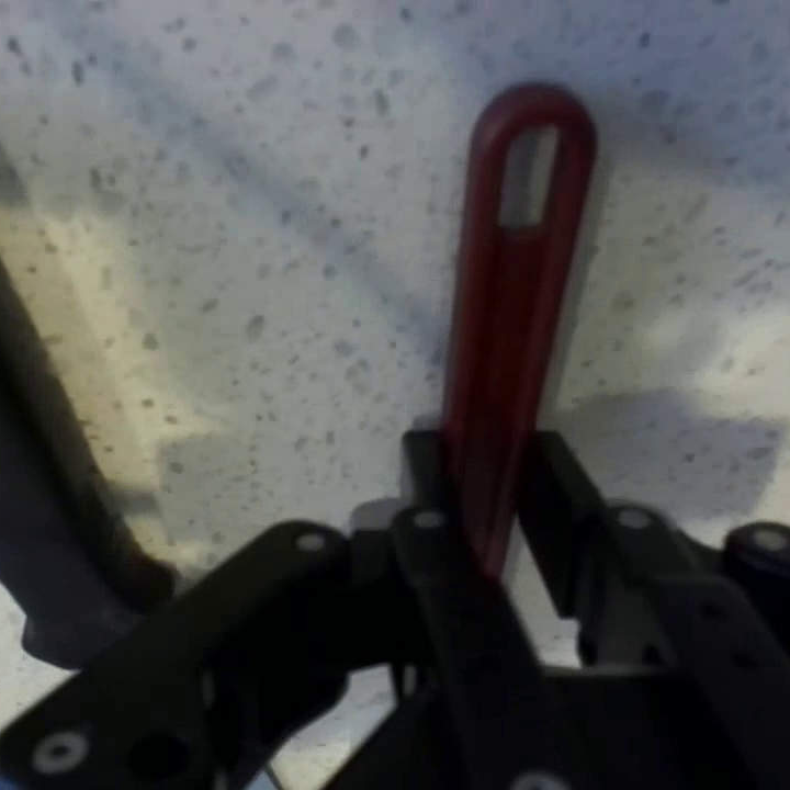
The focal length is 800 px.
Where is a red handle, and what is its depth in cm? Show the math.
Location: (508, 328)
Edges: (453, 316), (555, 338)
Size in pixels = sqrt((555 - 453)^2 + (338 - 316)^2) = 104 px
Actual size: about 2.0 cm
Distance from the camera = focal length * actual size / size in pixels = 800 * 2.0 / 104 = 15.4 cm
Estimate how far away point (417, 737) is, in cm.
8.5
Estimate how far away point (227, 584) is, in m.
0.109
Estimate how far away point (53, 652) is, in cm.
17.5
